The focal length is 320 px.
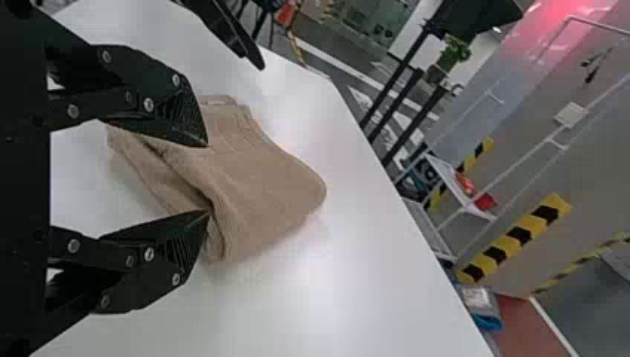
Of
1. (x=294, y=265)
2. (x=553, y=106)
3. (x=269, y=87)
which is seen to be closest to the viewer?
(x=294, y=265)

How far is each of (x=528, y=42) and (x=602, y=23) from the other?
1.417ft

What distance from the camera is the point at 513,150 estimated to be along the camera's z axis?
6.865 feet

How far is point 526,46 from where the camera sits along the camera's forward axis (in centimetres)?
222.3

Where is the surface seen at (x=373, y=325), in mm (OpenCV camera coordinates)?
(55, 152, 330)

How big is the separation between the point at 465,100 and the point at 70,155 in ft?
8.94

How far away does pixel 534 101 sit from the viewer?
205.7 centimetres

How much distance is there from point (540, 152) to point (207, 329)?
2194 millimetres

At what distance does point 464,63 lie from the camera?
30.025ft

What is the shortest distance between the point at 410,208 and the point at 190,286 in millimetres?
2276

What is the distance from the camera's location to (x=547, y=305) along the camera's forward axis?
2593mm

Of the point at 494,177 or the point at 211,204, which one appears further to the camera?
the point at 494,177

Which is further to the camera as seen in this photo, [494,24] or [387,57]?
[387,57]

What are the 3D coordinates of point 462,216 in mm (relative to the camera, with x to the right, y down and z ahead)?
(988, 271, 2222)

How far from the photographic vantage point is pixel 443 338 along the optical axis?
1.213ft

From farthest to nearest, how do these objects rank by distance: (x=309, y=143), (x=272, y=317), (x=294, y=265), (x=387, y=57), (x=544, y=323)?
1. (x=387, y=57)
2. (x=544, y=323)
3. (x=309, y=143)
4. (x=294, y=265)
5. (x=272, y=317)

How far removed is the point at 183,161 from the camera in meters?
0.29

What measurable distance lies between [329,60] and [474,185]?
3.93 metres

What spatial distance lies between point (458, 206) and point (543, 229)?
55.7 centimetres

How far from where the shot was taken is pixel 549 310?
2.54 meters

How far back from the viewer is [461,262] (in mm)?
2155

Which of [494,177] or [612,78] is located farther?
[494,177]

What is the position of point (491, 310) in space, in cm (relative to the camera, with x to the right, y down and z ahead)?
(97.3, 75.6, 181.9)
